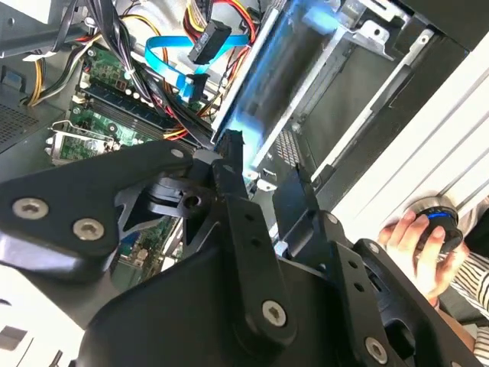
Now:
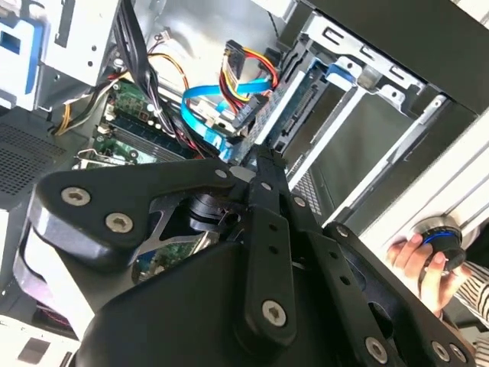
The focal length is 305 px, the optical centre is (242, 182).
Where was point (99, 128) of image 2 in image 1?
[74, 98]
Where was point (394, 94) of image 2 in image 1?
[377, 32]
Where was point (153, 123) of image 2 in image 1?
[130, 92]
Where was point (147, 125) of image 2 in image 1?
[125, 94]
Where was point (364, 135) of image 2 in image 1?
[350, 98]
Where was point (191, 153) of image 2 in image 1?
[170, 122]
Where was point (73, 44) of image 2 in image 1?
out of view
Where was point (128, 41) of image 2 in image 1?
out of view
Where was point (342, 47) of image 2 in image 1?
out of view
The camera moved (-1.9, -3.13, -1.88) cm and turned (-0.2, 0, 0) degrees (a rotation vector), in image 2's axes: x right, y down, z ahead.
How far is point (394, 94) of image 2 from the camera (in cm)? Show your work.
In image 1: (377, 32)
Lens distortion: small
Without the rotation = (377, 32) rotated by (0.2, 0, 0) degrees = (377, 31)
Parallax in y = 31 − 94 = -63 px
Pixels from centre = 31 − 182 = -151 px
Depth = (focal length × move down − pixels from centre × move ahead) ÷ parallax = (305 × (-3.13) − (-151) × (-1.88)) ÷ (-63) = (-954.65 − 283.88) ÷ (-63) = -1238.53 ÷ (-63) = 19.7 cm
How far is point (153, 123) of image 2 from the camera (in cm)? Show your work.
In image 1: (130, 92)
Lens distortion: small
Without the rotation = (130, 92) rotated by (0.2, 0, 0) degrees = (130, 91)
Parallax in y = 91 − 123 = -32 px
Pixels from centre = 91 − 182 = -91 px
Depth = (focal length × move down − pixels from centre × move ahead) ÷ parallax = (305 × (-3.13) − (-91) × (-1.88)) ÷ (-32) = (-954.65 − 171.08) ÷ (-32) = -1125.73 ÷ (-32) = 35.2 cm
